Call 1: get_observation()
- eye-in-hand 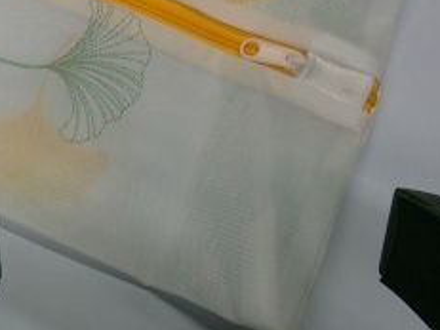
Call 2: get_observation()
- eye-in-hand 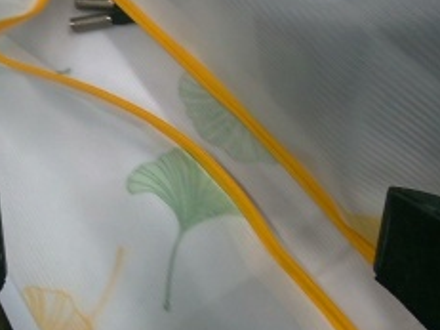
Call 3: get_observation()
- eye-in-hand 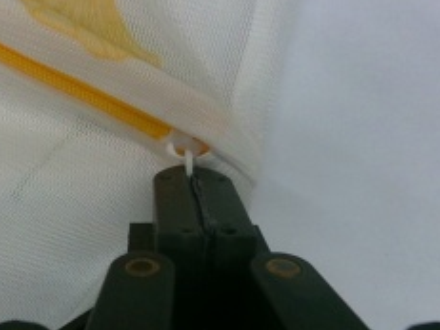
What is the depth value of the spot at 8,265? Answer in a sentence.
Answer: Seen from the camera, the spot at 8,265 lies at a depth of 10.5 cm.
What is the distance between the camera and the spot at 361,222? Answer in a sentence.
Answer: Along the camera's viewing axis, the spot at 361,222 is 13.9 cm out.
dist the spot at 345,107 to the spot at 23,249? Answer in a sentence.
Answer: Taking depth into account, the spot at 345,107 and the spot at 23,249 are 10.3 cm apart.
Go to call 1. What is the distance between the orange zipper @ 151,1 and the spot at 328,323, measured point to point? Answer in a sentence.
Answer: The real-world distance between the orange zipper @ 151,1 and the spot at 328,323 is approximately 13.2 cm.
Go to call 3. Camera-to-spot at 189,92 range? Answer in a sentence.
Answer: From where the picture was taken, the spot at 189,92 is about 9.9 cm away.
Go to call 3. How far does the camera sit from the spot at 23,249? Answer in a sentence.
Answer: The camera's distance to the spot at 23,249 comes out to 10.6 cm.
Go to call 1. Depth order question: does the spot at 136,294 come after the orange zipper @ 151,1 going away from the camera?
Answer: No
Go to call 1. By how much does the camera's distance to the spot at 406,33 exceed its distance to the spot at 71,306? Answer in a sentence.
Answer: Measured from the camera, the spot at 406,33 sits behind the spot at 71,306 by 4.8 cm.
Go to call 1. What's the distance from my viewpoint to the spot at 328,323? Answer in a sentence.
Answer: The camera depth at the spot at 328,323 is 14.3 cm.
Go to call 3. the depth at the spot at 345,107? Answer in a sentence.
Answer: From where the picture was taken, the spot at 345,107 is about 13.3 cm away.
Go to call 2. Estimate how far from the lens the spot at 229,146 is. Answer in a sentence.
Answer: The depth of the spot at 229,146 is 16.5 cm.
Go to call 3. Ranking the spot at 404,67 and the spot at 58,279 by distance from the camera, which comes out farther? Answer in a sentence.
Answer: Comparing the spot at 404,67 with the spot at 58,279, the object at greater depth is the spot at 404,67.
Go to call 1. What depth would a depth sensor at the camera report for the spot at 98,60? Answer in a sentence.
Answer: In camera coordinates, the spot at 98,60 has a depth of 14.9 cm.
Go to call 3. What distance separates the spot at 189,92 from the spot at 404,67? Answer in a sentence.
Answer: The vector from the spot at 189,92 to the spot at 404,67 has a length of 7.6 cm.
